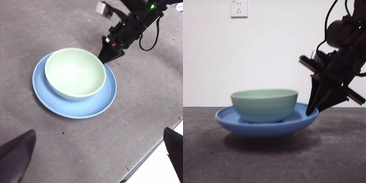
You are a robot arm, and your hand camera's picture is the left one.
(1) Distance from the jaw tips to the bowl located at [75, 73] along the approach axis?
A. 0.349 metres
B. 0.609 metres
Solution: A. 0.349 metres
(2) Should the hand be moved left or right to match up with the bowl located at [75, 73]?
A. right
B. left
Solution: B. left
